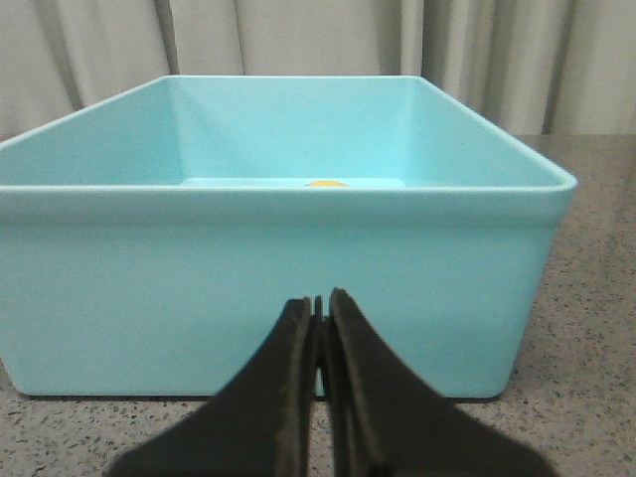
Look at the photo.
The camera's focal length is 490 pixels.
Q1. Could you estimate how far the grey speckled stone tabletop near 596,329 is from the camera? Tell me briefly.
A1. The distance between the lens and the grey speckled stone tabletop near 596,329 is 26.0 cm.

Q2. What's the camera's distance to the spot at pixel 15,362? Tell me briefly.
A2. From where the picture was taken, the spot at pixel 15,362 is about 20.4 cm away.

Q3. From the viewpoint of this shot, is the spot at pixel 264,95 under 20 cm away? Return a boolean.
A3. False

Q4. What's the range from the camera to the spot at pixel 219,163? Tell me briefly.
A4. In camera coordinates, the spot at pixel 219,163 has a depth of 47.5 cm.

